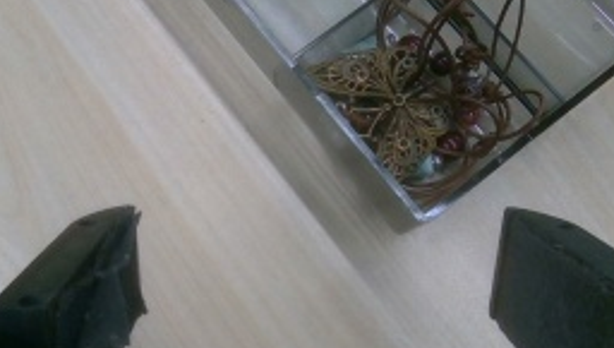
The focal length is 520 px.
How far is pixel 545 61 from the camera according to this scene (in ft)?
0.62

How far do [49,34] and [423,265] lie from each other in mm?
156

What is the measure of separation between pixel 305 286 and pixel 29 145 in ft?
0.35

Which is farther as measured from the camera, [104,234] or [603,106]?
[603,106]

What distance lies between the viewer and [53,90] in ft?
0.60

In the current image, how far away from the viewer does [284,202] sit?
17.5 centimetres

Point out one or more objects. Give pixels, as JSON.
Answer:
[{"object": "necklace", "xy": [420, 94]}]

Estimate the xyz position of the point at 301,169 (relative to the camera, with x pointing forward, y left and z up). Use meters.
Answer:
(0.178, 0.003, 0.001)

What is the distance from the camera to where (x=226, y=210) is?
174 millimetres

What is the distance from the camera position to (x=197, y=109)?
0.18 m

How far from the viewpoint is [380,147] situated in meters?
0.17

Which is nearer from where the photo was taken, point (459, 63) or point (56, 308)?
point (56, 308)

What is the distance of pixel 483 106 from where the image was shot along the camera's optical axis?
0.514 feet

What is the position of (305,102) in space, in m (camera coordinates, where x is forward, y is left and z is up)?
(0.184, 0.001, 0.025)

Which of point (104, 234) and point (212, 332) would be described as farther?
point (212, 332)

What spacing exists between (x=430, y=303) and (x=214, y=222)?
75 millimetres

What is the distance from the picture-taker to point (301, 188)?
176mm
